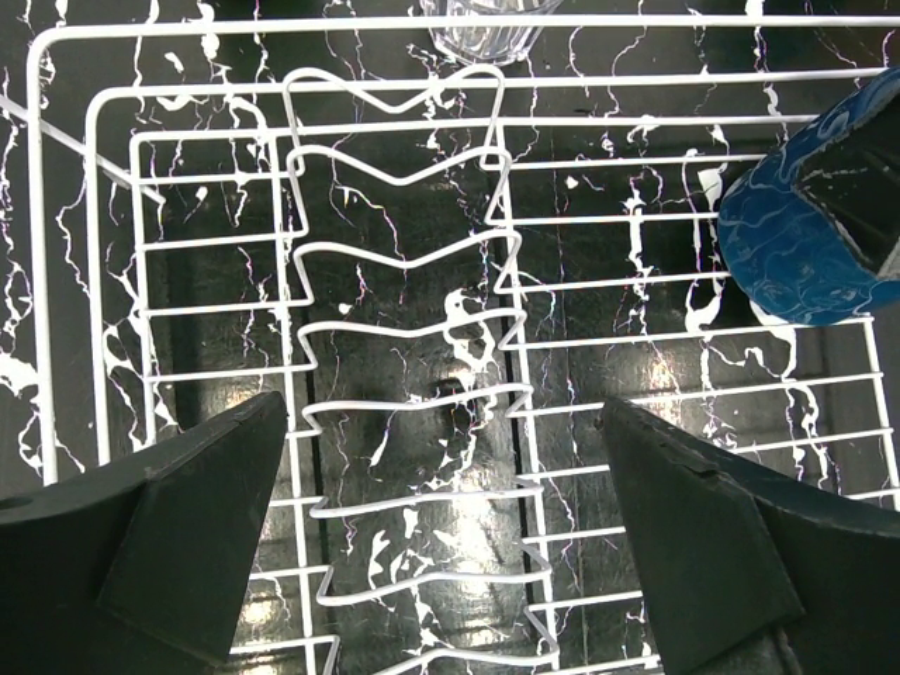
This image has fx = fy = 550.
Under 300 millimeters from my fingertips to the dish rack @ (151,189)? yes
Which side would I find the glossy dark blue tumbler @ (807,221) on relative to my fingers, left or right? Right for the glossy dark blue tumbler @ (807,221).
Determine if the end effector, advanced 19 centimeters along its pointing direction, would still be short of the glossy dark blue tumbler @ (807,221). no
